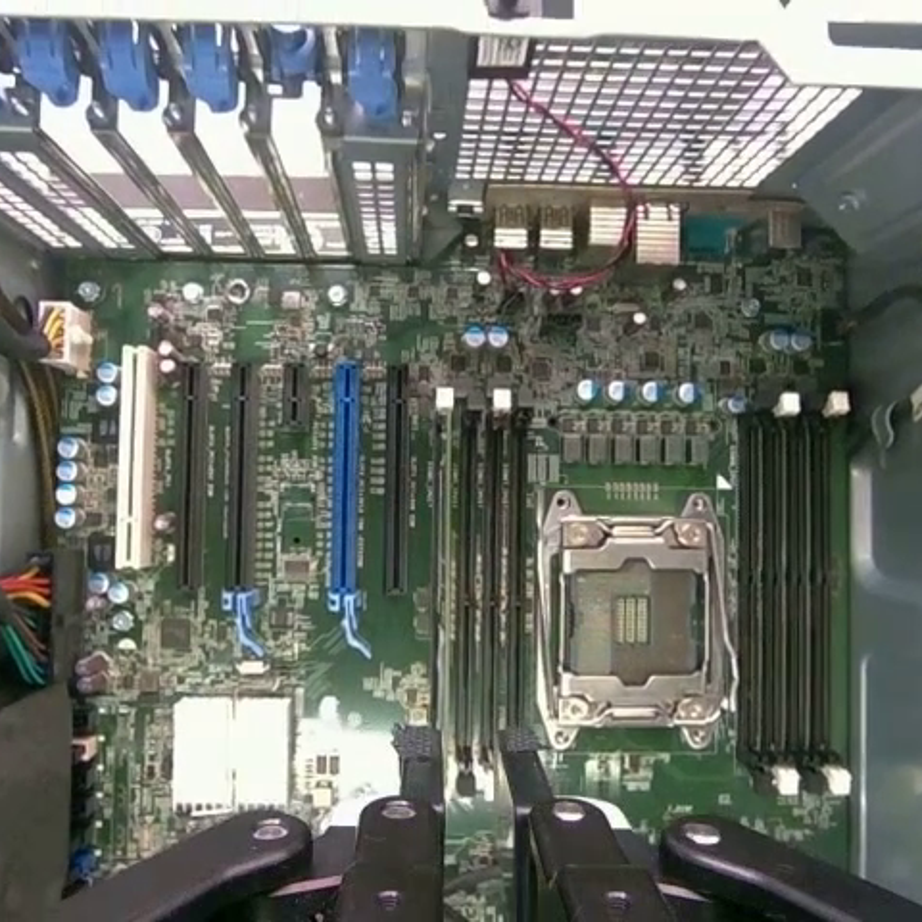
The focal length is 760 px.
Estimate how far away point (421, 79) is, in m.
0.200
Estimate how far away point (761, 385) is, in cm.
31.2
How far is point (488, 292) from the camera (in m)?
0.310
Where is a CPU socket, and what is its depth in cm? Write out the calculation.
Location: (634, 632)
Edge pixels: (635, 517), (635, 727)
Size in the image = 727 - 517 = 210 px
Physical size ~ 8.3 cm
Distance = focal length * physical size / size in the image = 760 * 8.3 / 210 = 30.0 cm
